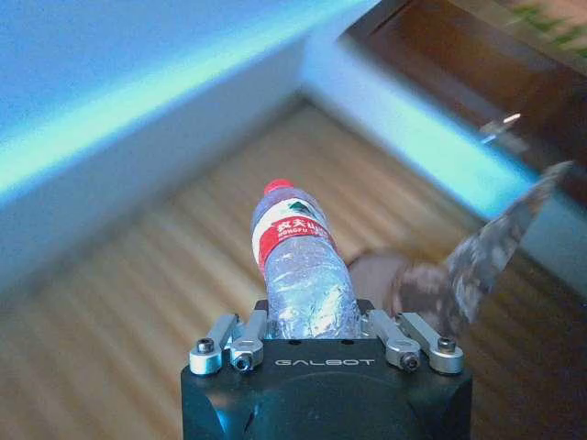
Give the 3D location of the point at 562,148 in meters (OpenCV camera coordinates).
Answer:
(1.121, -0.316, 1.504)

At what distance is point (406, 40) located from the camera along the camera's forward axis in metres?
1.693

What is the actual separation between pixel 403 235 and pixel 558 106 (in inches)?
34.63

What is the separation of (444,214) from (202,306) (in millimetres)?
1380

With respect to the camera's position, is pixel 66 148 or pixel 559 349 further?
pixel 559 349

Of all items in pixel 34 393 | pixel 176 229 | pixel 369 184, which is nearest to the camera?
pixel 34 393

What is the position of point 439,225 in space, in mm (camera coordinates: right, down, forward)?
(796, 5, 1987)

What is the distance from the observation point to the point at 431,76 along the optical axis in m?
1.686

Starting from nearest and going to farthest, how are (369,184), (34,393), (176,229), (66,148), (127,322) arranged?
(66,148) → (34,393) → (127,322) → (176,229) → (369,184)

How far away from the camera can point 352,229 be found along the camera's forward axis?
1926 millimetres

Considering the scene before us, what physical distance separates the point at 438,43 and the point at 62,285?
1960mm

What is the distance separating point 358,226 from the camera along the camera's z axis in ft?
6.360

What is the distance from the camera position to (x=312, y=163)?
2081 mm

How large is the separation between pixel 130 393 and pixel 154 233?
27.05 inches

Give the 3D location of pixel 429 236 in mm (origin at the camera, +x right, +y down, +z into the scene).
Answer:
(731, 64, 1962)

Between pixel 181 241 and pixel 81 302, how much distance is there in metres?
0.475

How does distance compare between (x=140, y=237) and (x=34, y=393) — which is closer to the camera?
(x=34, y=393)

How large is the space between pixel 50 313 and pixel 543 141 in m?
2.143

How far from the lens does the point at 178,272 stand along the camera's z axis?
64.19 inches

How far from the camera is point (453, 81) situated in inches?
65.67

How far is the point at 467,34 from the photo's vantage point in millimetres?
1609

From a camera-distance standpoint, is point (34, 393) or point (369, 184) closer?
point (34, 393)

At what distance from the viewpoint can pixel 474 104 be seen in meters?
1.638
